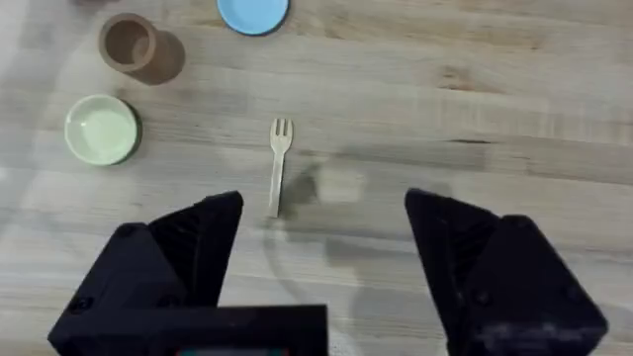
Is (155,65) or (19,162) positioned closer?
(155,65)

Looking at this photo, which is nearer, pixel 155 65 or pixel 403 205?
pixel 155 65

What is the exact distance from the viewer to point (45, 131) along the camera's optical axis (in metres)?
0.413

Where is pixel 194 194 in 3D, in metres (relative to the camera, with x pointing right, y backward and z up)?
(-0.144, -0.414, -0.025)

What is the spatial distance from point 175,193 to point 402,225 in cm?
26.2

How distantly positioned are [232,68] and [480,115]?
0.946ft

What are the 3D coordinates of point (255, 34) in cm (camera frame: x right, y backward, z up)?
(-7.3, -40.3, 15.5)

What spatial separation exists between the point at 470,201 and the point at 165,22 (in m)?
0.405

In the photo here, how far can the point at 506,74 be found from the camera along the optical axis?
0.415 m

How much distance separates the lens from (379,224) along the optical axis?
41.4 cm

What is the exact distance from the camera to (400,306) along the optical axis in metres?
0.414

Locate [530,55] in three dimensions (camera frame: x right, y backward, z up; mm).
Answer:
(241, -415, 135)

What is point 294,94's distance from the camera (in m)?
0.414

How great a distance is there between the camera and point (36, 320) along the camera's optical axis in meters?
0.413

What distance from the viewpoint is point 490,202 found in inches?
16.32

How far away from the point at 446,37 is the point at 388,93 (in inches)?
3.68

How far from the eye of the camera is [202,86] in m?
0.414

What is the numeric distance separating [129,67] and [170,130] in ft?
0.266

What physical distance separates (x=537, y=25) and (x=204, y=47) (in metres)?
0.384

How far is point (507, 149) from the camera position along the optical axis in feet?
1.360

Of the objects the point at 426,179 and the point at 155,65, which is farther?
the point at 426,179
